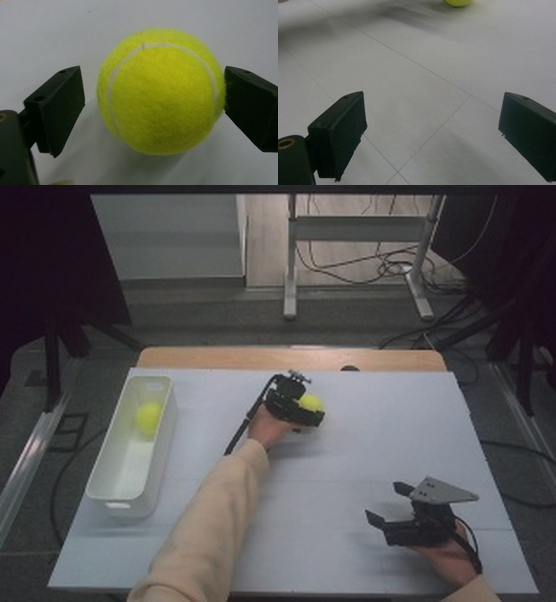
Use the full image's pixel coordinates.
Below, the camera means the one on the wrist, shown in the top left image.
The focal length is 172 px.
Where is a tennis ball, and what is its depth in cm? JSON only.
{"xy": [161, 91], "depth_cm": 6.4}
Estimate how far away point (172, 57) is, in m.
0.067
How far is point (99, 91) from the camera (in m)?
0.080
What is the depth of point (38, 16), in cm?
14.5
